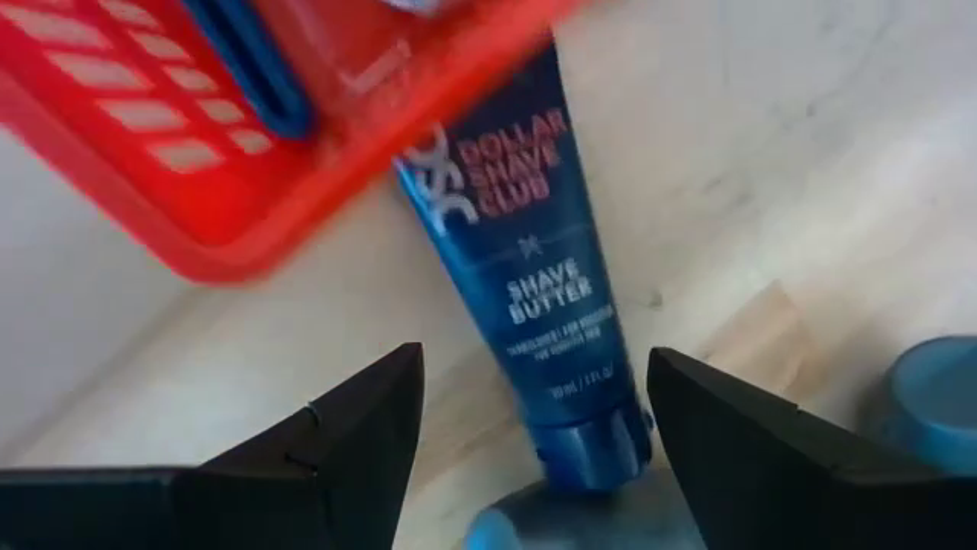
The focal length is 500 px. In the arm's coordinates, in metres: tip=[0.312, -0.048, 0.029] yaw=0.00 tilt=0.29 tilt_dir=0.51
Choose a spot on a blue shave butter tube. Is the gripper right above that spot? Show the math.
Blue shave butter tube: pixel (527, 291)
Spot straight below the gripper: (538, 366)
Gap right in the picture ≈ -0.002 m
Gap up in the picture ≈ 0.017 m
Picture right, in the arm's axes = (cos(yaw), sin(yaw)) = (cos(0.00), sin(0.00)) = (1.000, 0.000)
Picture up, in the arm's axes = (-sin(yaw), cos(yaw)) = (0.000, 1.000)
Move = gap right · picture right + gap up · picture up = -0.002 · (1.000, 0.000) + 0.017 · (0.000, 1.000) = (-0.002, 0.017) m
Target = tip + move = (0.312, -0.048) + (-0.002, 0.017) = (0.310, -0.031) m
Length of the move = √((-0.002)² + 0.017²) = 0.017 m
Lined up (within 0.02 m)? 0.017 < 0.02, so yes
